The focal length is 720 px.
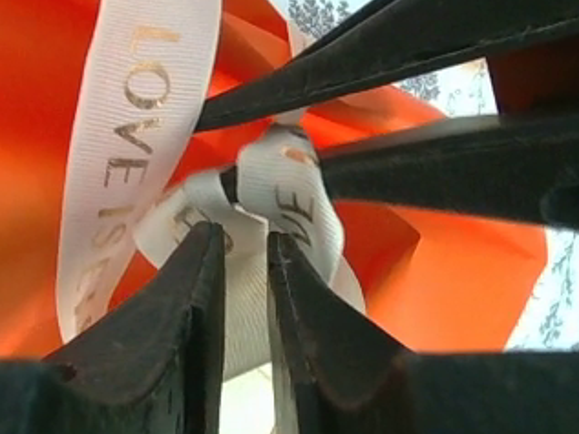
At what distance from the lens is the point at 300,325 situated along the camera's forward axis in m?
0.092

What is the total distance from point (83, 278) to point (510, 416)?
5.07 inches

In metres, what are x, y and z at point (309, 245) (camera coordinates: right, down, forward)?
(0.004, 0.005, 0.137)

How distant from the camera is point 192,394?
0.277 ft

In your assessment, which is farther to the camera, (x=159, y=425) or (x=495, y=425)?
(x=159, y=425)

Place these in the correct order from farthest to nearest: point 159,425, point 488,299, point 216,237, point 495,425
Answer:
point 488,299
point 216,237
point 159,425
point 495,425

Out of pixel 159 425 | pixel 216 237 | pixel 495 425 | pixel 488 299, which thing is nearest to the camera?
pixel 495 425

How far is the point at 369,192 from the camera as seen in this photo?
0.438 ft

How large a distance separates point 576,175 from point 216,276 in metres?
0.060

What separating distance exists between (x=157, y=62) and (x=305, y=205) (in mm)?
40

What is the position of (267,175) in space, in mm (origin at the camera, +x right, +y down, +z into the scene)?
(-4, -8, 137)

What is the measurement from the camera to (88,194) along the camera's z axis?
0.461ft

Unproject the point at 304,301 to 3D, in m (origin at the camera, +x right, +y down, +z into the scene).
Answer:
(0.002, 0.012, 0.102)

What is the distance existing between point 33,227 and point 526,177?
0.132m

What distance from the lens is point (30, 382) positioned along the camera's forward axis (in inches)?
1.38

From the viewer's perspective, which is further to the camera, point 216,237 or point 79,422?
point 216,237

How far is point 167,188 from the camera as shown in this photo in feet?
0.508

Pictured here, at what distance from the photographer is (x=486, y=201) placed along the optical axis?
4.83 inches

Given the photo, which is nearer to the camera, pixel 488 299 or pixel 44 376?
pixel 44 376

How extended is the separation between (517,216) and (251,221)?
0.051 m

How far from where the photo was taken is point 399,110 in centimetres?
19.9

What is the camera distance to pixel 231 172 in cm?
14.4
